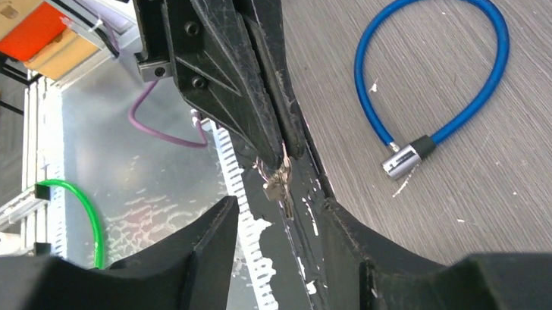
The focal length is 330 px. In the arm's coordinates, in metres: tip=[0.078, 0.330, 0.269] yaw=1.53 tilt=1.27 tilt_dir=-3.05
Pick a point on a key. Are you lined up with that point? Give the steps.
Key: at (277, 184)
Spot straight below the gripper: (370, 253)
Error right in the image ≈ -0.003 m
Error up in the image ≈ 0.012 m
Image right, in the arm's axes = (cos(yaw), sin(yaw)) = (cos(1.53), sin(1.53)) = (0.041, 0.999)
Image up, in the arm's axes = (-sin(yaw), cos(yaw)) = (-0.999, 0.041)
Move = error right · image right + error up · image up = -0.003 · (0.041, 0.999) + 0.012 · (-0.999, 0.041) = (-0.012, -0.003) m
Target = tip + move = (0.078, 0.330) + (-0.012, -0.003) = (0.066, 0.327) m
Distance to move = √((-0.012)² + (-0.003)²) = 0.012 m
Lined up (within 0.02 m)? 0.012 < 0.02, so yes
